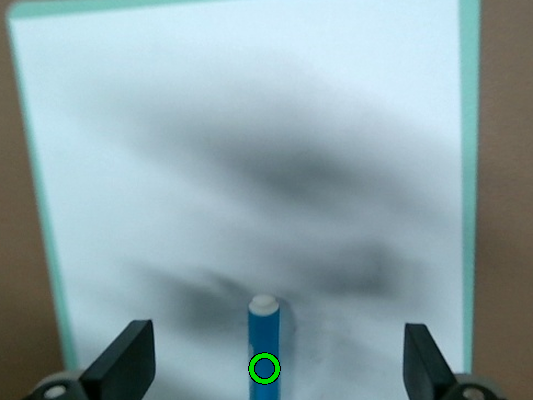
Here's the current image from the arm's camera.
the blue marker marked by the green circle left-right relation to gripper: Left
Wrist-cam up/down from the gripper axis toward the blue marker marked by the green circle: Down
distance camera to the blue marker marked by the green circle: 0.217 metres
